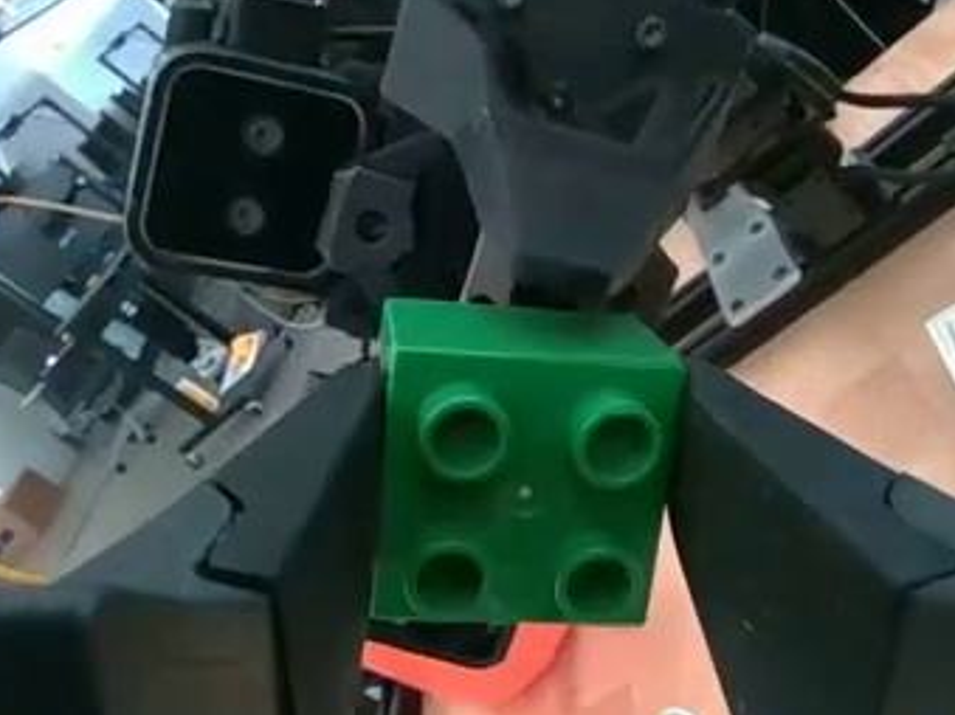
- How wide should I open the fingers to get around the green four-stud brick? Measure in centimetres. Round it.
- around 3 cm
- What distance separates the green four-stud brick from the camera? Measure in centimetres. Round it.
- around 9 cm
